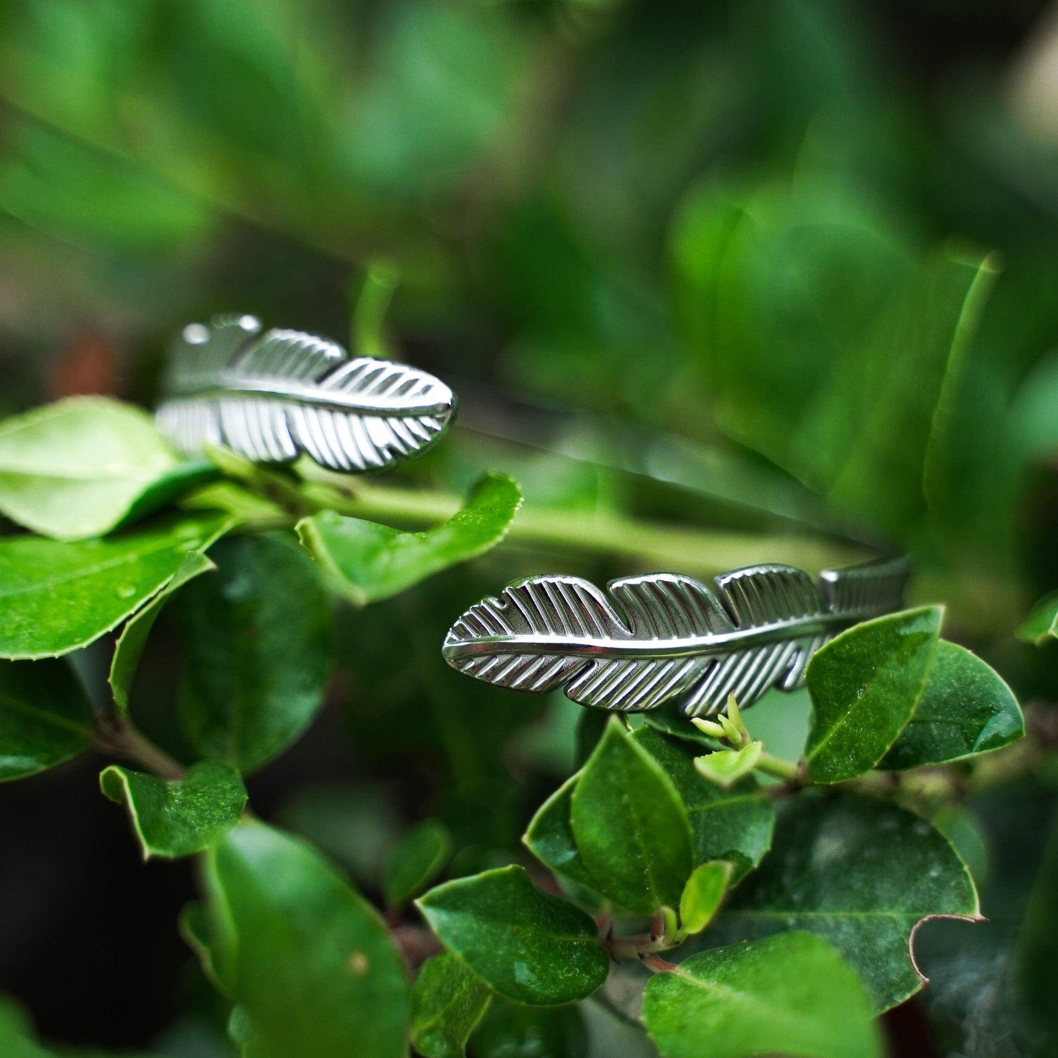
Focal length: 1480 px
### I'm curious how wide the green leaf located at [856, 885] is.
1.8 centimetres.

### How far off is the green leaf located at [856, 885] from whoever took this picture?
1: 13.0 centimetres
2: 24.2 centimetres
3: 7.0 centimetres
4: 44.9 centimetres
1

